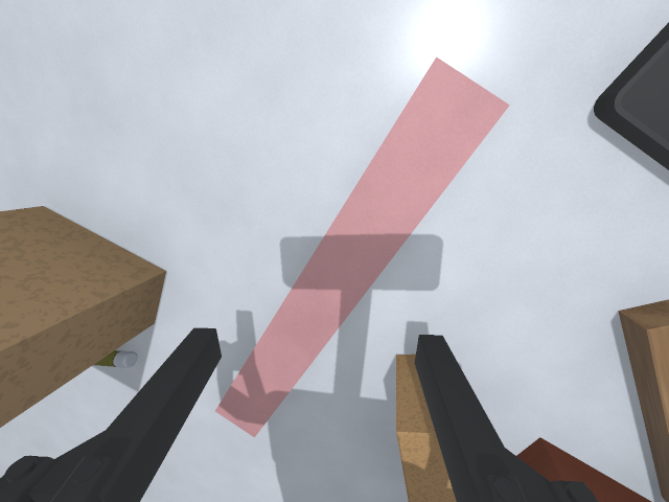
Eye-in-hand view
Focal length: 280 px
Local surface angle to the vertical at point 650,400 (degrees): 0°
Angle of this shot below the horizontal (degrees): 68°
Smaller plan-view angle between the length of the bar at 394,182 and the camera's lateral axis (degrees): 58°
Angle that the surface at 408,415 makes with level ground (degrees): 90°
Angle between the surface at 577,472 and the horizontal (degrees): 90°
